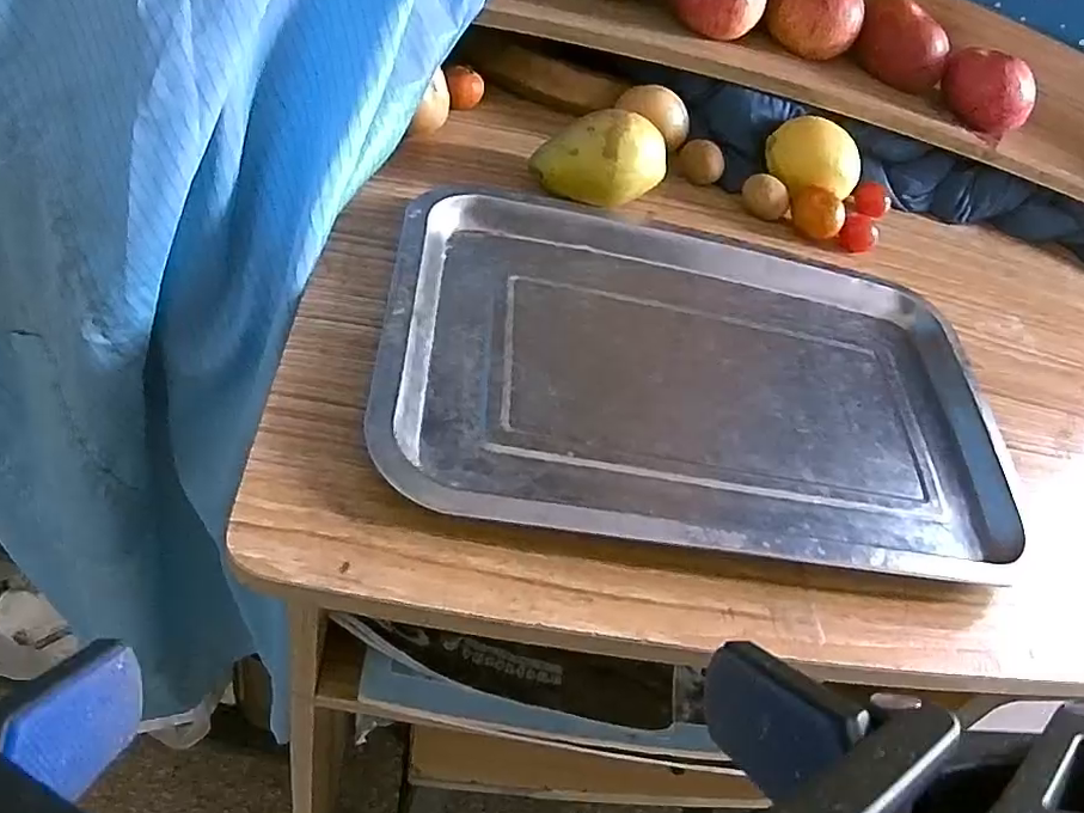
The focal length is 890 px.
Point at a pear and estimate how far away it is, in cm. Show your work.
Position in the image: (610, 157)
Edge pixels: (578, 120), (627, 201)
Span in the image = sqrt((627 - 578)**2 + (201 - 120)**2) = 95 px
True span ~ 4.9 cm
Depth = focal length * true span / span in the image = 890 * 4.9 / 95 = 45.9 cm
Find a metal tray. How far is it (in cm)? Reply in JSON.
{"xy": [570, 367], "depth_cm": 36.8}
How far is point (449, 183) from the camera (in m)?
0.426
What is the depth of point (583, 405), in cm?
35.4
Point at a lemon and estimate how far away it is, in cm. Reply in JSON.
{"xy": [809, 152], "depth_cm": 47.0}
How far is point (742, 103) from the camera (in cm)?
49.1
